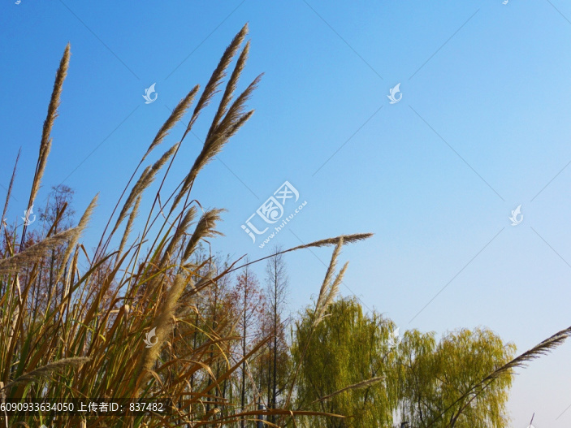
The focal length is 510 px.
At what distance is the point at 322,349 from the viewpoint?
18347 mm

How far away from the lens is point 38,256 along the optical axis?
0.79 meters

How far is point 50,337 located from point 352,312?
18.0 m

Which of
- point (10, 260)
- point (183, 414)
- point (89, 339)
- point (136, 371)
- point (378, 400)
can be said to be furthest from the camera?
point (378, 400)

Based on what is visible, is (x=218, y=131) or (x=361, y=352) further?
(x=361, y=352)

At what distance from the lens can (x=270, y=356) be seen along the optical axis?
732 inches

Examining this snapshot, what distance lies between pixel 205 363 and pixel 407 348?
64.0 feet

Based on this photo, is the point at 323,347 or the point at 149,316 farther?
the point at 323,347

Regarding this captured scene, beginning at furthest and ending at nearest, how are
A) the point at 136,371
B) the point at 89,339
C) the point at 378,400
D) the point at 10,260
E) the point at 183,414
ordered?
1. the point at 378,400
2. the point at 89,339
3. the point at 183,414
4. the point at 136,371
5. the point at 10,260

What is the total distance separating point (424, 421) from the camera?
18.7m

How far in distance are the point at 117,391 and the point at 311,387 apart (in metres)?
18.0

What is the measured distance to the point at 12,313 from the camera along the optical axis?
160cm

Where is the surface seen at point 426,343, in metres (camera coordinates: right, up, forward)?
(5.31, -4.88, 19.50)

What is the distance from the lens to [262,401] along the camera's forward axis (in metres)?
1.46

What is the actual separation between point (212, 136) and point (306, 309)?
17.6 metres

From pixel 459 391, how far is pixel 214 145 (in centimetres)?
1908

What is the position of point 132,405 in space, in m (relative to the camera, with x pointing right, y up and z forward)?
(-0.38, -0.48, 1.27)

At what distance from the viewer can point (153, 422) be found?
1.40m

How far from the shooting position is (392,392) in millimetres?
18170

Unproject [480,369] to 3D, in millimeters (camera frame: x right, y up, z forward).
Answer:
(7031, -5630, 18668)

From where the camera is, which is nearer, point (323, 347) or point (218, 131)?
point (218, 131)

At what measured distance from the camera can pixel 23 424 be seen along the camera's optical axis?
1196 millimetres

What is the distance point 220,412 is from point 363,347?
17806 millimetres
